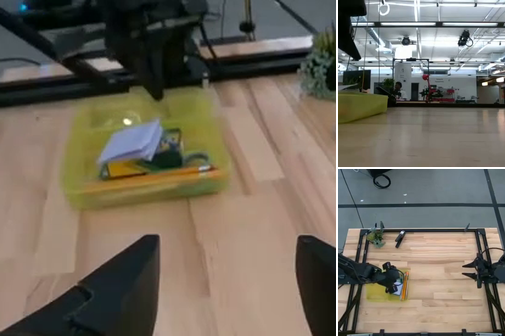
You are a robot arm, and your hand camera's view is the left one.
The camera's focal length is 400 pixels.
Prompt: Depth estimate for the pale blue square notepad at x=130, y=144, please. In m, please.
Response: 0.524 m.

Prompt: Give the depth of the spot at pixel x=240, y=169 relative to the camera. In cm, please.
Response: 54.2 cm.

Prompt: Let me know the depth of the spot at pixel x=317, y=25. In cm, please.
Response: 334.3 cm.

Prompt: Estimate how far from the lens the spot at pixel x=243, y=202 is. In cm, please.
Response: 49.0 cm.

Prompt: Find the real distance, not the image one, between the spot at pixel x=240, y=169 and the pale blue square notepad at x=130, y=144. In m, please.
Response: 0.153 m.

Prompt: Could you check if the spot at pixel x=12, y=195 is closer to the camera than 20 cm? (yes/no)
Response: No.

